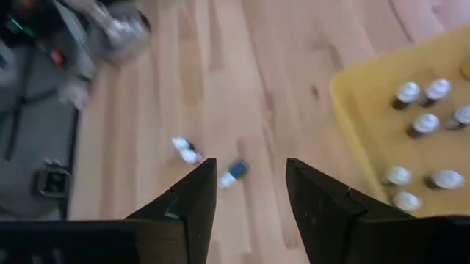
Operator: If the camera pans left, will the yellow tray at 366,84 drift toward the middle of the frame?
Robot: no
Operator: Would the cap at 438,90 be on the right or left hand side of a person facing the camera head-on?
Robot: left
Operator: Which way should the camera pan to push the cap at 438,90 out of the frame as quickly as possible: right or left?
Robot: left
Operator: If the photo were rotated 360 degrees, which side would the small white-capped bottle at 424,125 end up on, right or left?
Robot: right
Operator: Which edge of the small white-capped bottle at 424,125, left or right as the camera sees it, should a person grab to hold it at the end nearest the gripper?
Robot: left
